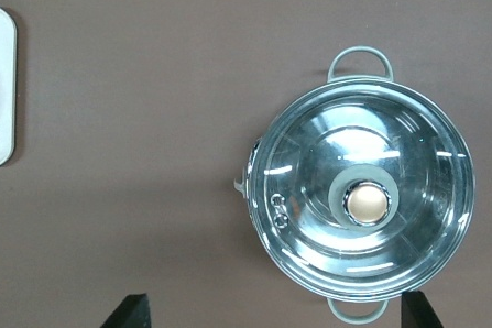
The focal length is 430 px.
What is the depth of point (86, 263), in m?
0.60
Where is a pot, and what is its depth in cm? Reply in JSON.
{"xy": [357, 186], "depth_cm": 41.6}
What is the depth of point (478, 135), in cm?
58.2
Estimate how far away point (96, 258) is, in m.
0.60
